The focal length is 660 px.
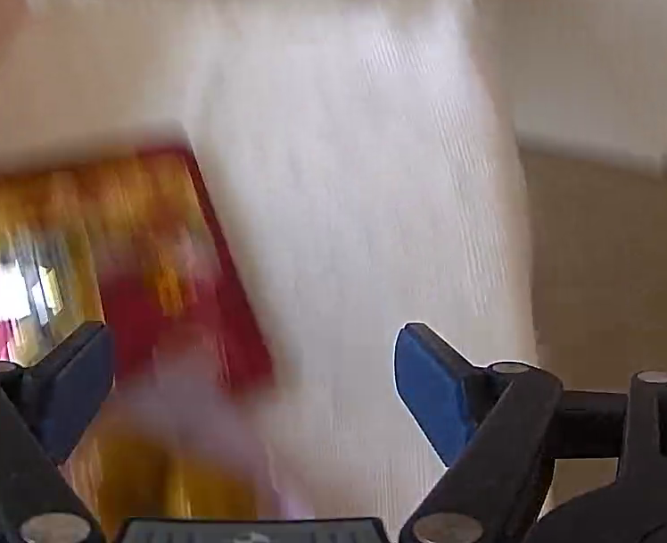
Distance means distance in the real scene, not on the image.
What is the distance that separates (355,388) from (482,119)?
0.157 metres

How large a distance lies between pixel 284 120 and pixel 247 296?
0.329ft

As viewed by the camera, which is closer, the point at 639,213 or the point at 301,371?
the point at 301,371

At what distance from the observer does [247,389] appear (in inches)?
7.99

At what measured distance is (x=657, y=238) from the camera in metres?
1.017

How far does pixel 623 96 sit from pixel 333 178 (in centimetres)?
94.9

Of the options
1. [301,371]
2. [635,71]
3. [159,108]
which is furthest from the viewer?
[635,71]

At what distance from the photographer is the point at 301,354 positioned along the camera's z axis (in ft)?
0.720

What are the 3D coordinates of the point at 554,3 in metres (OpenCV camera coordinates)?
(0.354, -0.402, 0.931)

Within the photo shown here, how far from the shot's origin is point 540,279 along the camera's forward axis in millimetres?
954

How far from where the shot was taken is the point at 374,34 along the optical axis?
1.136ft

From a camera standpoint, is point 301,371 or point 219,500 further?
point 301,371

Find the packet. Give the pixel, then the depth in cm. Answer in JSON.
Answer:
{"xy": [119, 253], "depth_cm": 21.8}

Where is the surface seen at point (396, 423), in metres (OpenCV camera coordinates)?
(0.020, 0.048, 0.206)

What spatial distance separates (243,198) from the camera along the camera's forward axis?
0.261 metres

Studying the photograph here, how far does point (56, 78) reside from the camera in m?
0.302

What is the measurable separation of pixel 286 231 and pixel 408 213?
5.0 cm

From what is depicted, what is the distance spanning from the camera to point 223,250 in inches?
9.11
